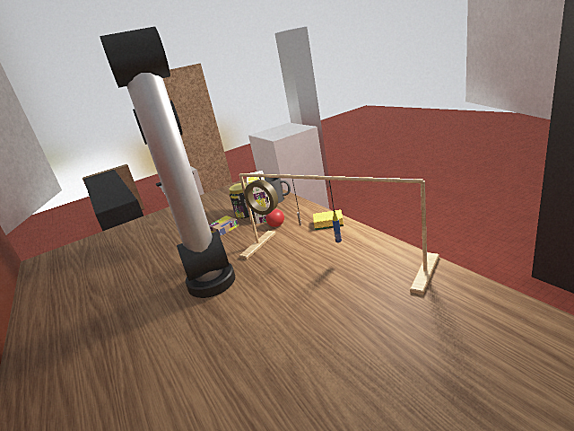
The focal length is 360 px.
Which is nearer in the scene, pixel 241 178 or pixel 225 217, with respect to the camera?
pixel 241 178

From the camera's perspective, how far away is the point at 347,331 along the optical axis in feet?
2.519

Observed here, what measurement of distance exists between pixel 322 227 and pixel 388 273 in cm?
32.3

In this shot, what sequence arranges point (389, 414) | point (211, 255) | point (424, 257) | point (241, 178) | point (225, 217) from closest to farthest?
point (389, 414) < point (424, 257) < point (211, 255) < point (241, 178) < point (225, 217)

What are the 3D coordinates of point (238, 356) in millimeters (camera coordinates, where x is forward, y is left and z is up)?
(762, 102, -295)

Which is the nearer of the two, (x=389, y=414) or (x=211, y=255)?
(x=389, y=414)

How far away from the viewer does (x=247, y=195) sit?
3.467 ft

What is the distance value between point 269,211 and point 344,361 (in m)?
0.476

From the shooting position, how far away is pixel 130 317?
3.135ft

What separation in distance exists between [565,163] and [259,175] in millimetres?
1477

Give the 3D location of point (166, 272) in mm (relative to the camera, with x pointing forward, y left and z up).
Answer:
(1129, 374, -176)

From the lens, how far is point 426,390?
24.25 inches

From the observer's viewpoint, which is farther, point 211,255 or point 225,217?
point 225,217

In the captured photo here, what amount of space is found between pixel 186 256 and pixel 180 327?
17.3cm

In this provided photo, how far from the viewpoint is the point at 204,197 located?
1.670 meters

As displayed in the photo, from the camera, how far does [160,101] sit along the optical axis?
79.6 centimetres

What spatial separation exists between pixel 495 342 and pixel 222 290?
633mm

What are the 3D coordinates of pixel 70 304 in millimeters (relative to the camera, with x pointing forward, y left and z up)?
(1065, 633, -261)

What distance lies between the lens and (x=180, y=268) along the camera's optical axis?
3.716 feet

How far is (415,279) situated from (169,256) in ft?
2.571

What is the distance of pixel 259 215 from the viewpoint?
1.307 metres

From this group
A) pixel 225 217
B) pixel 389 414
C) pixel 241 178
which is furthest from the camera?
pixel 225 217

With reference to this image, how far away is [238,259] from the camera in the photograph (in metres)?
1.121
